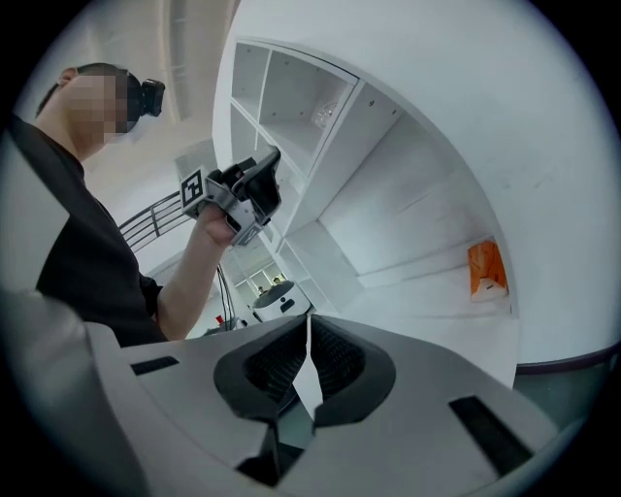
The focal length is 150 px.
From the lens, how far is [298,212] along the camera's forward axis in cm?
55.8

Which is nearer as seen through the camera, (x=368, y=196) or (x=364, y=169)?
(x=364, y=169)

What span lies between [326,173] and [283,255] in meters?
0.698

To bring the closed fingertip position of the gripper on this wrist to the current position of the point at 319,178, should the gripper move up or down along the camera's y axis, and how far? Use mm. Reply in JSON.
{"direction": "up", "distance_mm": 255}

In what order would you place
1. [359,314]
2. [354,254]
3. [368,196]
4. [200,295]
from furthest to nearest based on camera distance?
1. [354,254]
2. [359,314]
3. [368,196]
4. [200,295]

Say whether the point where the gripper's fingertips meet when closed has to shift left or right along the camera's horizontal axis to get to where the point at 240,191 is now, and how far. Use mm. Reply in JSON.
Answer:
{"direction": "left", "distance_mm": 117}

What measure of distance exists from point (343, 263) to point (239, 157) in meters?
0.949

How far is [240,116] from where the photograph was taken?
1.887ft

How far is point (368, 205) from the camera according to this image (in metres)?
0.568

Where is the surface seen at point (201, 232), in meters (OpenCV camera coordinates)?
(-0.179, -0.023, 0.207)

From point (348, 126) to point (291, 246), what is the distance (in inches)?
23.48

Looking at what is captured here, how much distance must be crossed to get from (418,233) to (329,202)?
0.430 m

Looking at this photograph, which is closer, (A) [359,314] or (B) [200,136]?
(A) [359,314]

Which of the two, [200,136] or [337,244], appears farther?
[200,136]

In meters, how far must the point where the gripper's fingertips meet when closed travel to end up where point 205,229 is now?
0.210

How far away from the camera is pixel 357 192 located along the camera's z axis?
578 millimetres

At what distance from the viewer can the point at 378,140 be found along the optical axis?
1.273 feet

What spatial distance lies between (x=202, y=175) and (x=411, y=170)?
53.4cm

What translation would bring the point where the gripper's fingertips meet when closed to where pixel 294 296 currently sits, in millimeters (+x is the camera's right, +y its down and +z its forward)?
(-171, 481, 1417)

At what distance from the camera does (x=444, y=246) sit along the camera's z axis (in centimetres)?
38.8

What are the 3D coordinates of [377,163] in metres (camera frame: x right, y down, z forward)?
(0.232, -0.289, 0.446)

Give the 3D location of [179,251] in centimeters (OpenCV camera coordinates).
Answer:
(-223.3, 8.8, 199.5)

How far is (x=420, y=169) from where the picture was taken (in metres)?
0.350

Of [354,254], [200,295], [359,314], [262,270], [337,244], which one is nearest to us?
[200,295]

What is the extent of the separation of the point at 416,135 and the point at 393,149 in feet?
0.286

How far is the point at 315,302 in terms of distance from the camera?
3.137 feet

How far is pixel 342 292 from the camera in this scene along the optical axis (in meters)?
0.775
